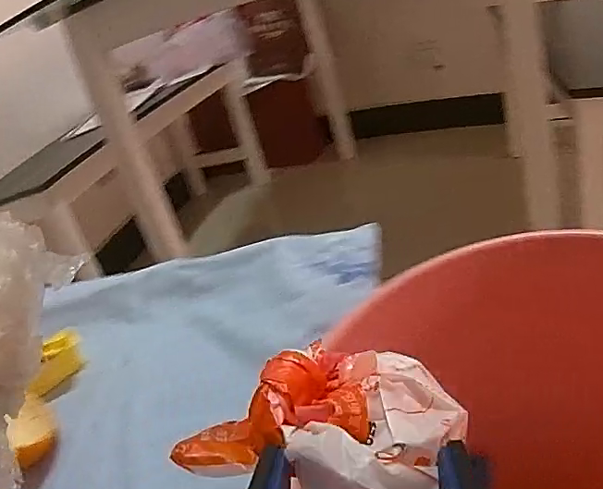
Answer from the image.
what is distance of pixel <557, 216> to the camera 70.7 centimetres
Now find how far pixel <313, 253> is from pixel <165, 470>. 17.0 centimetres
Ranking pixel <165, 470> and pixel <409, 242> by distance from the camera, which comes out farther? pixel <409, 242>
Find the distance between pixel <557, 216> and pixel <450, 196>. 77.4 centimetres
Is pixel <129, 284> less than 20 centimetres out from the lens? no
Straight-line distance, pixel <409, 242> to pixel <129, 284>? 100.5 centimetres
please estimate depth for pixel <313, 253> 37.1 centimetres
